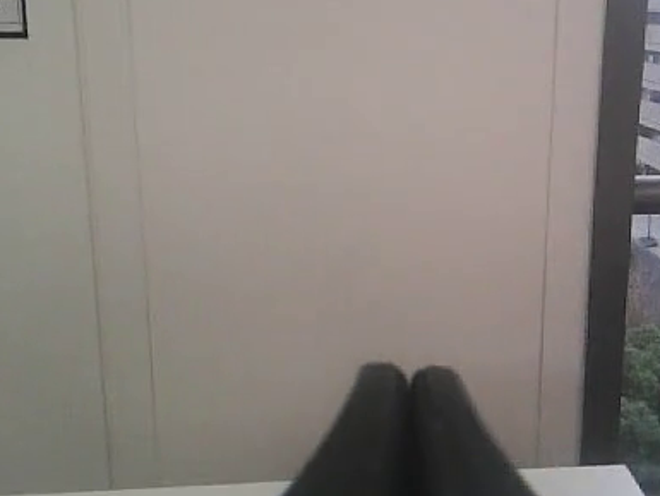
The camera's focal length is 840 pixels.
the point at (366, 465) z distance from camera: 89 mm
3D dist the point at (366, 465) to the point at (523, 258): 929 mm
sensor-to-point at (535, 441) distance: 1054 mm
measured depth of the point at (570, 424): 1049 mm
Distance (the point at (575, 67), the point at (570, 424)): 441 mm
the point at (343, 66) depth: 924 mm
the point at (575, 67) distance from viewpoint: 936 mm
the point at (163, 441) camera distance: 1027 mm
